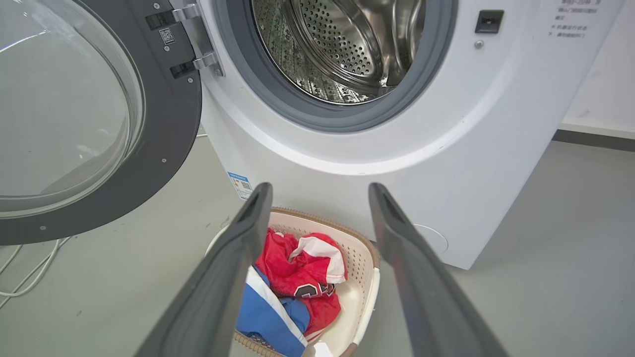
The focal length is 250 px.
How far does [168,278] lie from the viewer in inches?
24.08

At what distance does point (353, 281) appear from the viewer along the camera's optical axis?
52.6cm

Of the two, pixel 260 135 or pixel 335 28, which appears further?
pixel 335 28

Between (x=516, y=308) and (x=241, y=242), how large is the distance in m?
0.62

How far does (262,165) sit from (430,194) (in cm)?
35.1

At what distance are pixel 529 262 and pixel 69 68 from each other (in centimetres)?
88.9

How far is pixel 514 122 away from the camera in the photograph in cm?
27.9

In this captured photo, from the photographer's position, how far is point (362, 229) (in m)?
0.56

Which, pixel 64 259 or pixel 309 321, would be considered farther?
pixel 64 259

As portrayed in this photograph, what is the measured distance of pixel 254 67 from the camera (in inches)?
16.83

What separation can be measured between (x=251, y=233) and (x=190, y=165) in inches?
39.10

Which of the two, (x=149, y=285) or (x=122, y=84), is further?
(x=149, y=285)

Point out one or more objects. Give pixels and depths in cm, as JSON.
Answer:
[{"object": "drum", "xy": [342, 44], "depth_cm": 68.6}]

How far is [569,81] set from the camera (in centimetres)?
23.1

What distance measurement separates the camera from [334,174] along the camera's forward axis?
46.9cm

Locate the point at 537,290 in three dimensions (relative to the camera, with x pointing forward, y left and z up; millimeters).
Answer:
(483, -457, -238)

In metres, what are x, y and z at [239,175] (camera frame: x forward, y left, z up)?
(0.636, 0.197, -0.002)

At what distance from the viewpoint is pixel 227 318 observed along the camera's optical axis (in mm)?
65
